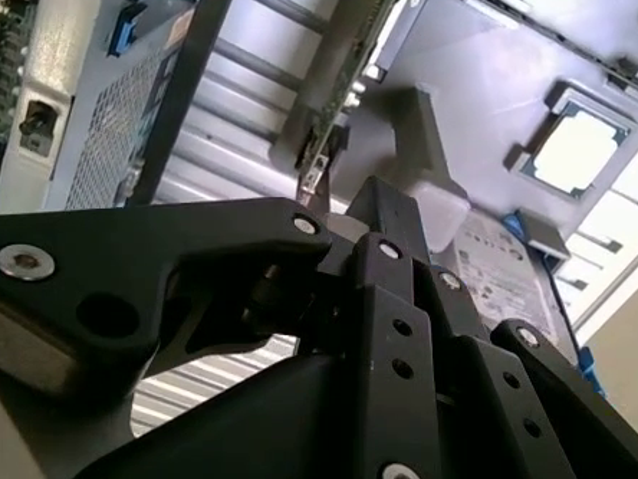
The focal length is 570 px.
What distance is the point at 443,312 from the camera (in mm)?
110

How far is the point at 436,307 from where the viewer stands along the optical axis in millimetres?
113

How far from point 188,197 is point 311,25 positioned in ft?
0.49

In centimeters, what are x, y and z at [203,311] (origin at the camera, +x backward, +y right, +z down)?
(-10.6, -2.1, 1.3)

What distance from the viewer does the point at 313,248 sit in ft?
0.37

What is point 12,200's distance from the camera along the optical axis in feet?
0.71

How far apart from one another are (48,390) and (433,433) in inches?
1.82

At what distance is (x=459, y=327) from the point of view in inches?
4.22

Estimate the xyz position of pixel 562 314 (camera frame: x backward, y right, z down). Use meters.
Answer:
(-0.321, 0.142, 0.044)

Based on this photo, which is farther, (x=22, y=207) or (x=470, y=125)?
(x=470, y=125)

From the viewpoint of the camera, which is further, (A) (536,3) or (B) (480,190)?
(B) (480,190)

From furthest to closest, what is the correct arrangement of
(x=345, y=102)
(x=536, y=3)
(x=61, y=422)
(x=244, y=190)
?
(x=244, y=190), (x=536, y=3), (x=345, y=102), (x=61, y=422)

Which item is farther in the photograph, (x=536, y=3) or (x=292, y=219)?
(x=536, y=3)

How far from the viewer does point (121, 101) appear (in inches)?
10.17

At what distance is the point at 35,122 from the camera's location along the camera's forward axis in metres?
0.20

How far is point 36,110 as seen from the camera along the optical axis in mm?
196

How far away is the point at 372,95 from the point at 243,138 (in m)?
0.09

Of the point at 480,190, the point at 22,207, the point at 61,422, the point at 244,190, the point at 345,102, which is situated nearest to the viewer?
the point at 61,422

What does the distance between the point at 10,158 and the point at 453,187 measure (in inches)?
6.64

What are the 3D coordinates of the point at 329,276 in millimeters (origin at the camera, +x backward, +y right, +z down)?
(-116, 2, 8)

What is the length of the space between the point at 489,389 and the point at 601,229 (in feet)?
1.18

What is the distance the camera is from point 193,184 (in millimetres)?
404

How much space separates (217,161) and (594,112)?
24.5cm
